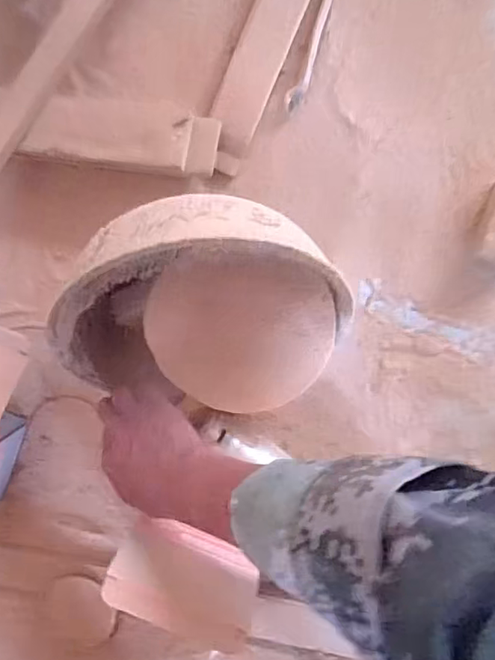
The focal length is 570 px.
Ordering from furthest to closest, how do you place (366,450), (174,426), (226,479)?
(366,450), (174,426), (226,479)

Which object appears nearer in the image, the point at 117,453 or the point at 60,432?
the point at 117,453

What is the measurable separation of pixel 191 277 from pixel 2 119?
0.825 ft

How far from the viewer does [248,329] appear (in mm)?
530

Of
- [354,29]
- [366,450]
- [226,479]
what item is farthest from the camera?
[366,450]

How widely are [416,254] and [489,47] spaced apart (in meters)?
0.222

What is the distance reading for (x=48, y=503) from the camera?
26.97 inches

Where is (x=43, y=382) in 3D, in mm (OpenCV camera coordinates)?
(-240, 61, 655)

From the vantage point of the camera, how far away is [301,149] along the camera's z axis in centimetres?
61.9

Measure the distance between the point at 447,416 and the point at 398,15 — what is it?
43.2 cm

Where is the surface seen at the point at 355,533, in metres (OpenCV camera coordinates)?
(0.056, 0.105, 0.297)

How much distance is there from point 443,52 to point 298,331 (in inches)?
13.19

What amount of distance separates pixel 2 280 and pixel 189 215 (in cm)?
33.7

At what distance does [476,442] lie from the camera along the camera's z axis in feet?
2.125

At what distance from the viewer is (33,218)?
634 millimetres

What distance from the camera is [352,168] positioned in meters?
0.617

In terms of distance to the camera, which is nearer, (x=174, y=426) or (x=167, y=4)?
(x=174, y=426)

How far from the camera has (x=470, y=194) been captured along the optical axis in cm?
60.7

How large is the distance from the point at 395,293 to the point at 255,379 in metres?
0.200

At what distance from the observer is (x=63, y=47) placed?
54.9 cm

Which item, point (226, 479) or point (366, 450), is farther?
point (366, 450)

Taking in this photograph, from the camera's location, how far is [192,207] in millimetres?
437

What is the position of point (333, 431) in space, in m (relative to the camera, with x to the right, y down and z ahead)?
(0.098, 0.117, 0.658)
